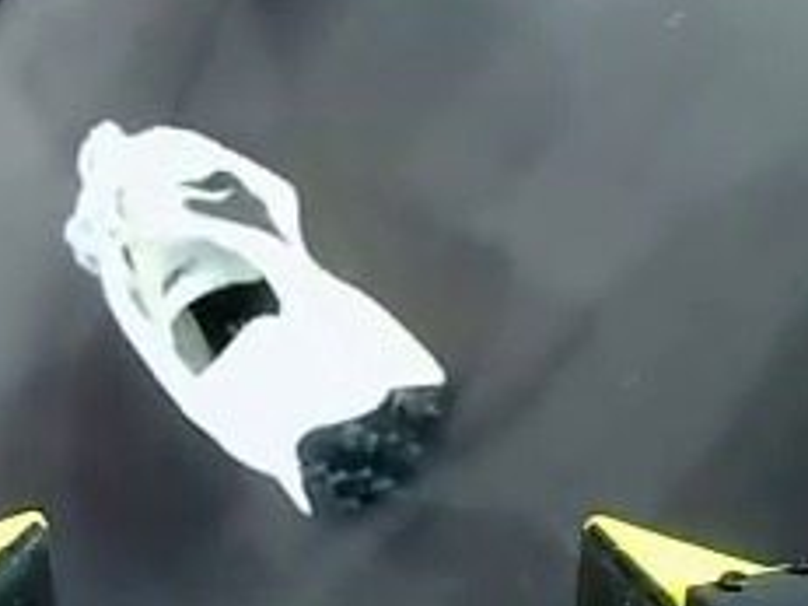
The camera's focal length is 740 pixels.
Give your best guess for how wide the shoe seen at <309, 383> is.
8.7 centimeters

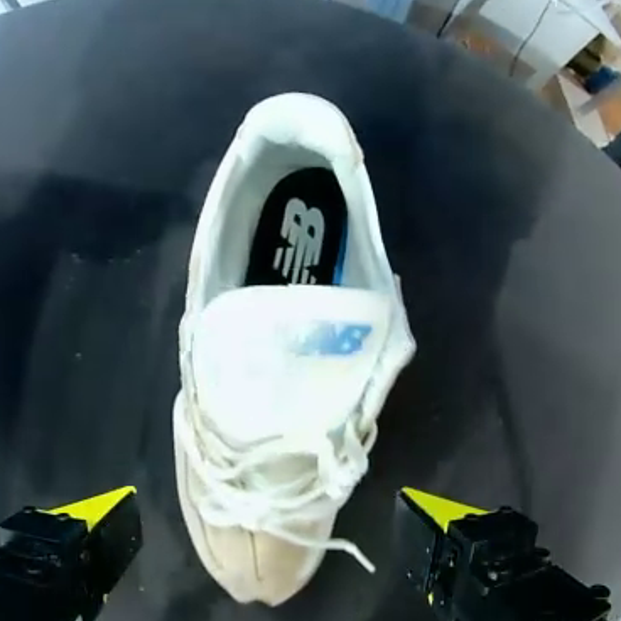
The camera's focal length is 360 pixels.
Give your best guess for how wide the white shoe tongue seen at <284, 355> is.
6.9 centimeters

